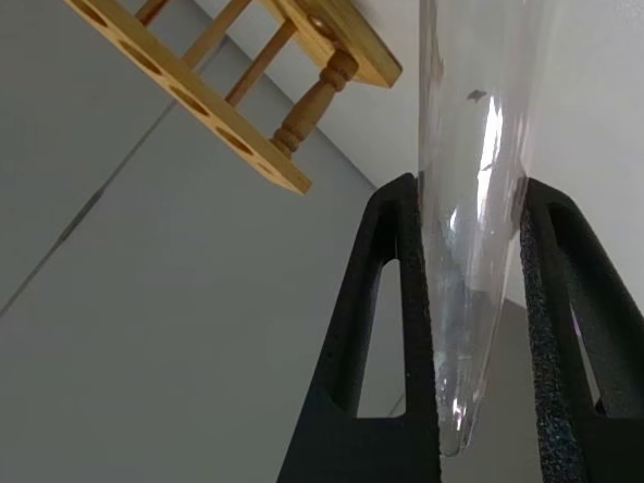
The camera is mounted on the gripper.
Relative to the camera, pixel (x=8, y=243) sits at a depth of 52.3 centimetres.
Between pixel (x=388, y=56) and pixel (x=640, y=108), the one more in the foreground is pixel (x=640, y=108).
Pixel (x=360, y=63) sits 36.7 centimetres from the camera.
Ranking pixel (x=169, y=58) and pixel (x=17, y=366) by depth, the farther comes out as pixel (x=17, y=366).
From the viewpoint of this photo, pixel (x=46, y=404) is 57.6 centimetres away.
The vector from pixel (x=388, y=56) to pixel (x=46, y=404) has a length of 39.4 centimetres.
